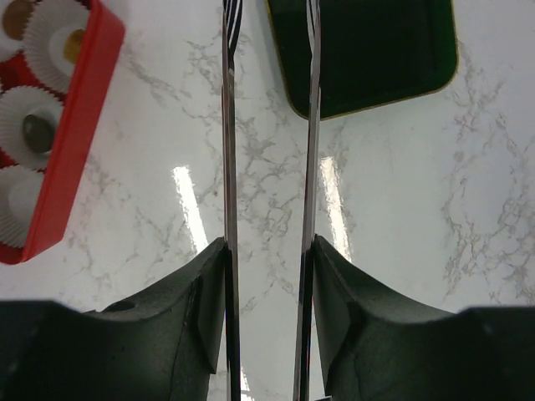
| fingertips to the pleated white paper cup at (56, 18) along approach axis (cm) | 23.1 |
| the pleated white paper cup at (56, 18) horizontal side vs hand | left |
